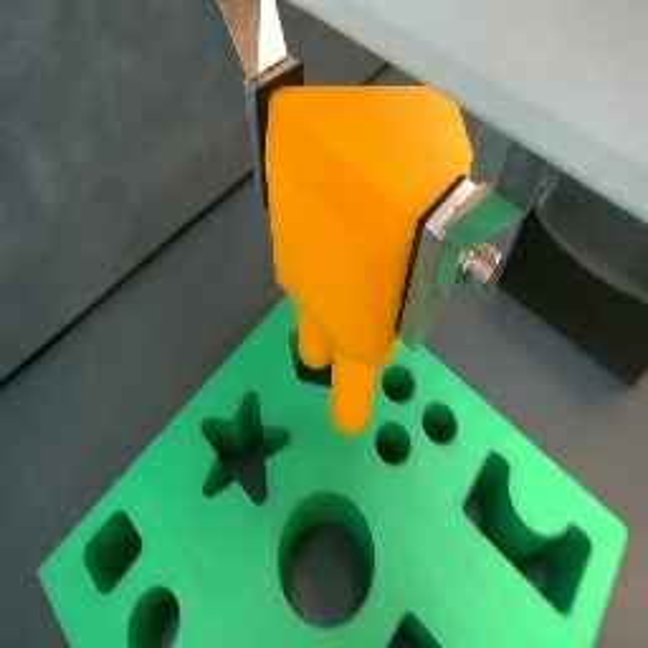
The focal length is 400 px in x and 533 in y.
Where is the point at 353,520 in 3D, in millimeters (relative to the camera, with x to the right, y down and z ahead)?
(22, 88, 241)

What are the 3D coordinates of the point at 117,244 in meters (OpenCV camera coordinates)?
(-0.180, -0.056, 0.356)

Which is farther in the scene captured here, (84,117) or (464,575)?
(84,117)

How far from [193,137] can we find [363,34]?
0.349 meters

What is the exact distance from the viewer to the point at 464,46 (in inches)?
2.63

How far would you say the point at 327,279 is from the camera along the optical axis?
0.433 feet

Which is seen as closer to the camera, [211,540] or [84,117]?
[211,540]

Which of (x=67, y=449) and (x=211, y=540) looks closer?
(x=211, y=540)

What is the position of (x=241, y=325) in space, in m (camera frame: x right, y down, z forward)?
(-0.064, -0.001, 0.340)

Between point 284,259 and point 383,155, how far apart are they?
49mm

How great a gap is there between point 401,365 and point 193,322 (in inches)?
7.16

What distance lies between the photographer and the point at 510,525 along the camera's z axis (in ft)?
0.755

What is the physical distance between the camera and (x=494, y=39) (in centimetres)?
6.3

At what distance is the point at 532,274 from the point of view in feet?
1.066

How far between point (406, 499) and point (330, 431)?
5.3cm

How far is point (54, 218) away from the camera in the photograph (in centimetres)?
32.7

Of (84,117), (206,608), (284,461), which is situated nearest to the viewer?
(206,608)

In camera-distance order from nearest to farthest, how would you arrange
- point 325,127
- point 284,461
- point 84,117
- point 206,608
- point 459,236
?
1. point 459,236
2. point 325,127
3. point 206,608
4. point 284,461
5. point 84,117

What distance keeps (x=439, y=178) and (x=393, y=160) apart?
0.047 feet

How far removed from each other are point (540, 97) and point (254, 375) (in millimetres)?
220

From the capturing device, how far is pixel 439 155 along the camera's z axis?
12.4cm

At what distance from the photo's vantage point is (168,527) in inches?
8.64

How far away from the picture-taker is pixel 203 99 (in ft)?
1.282
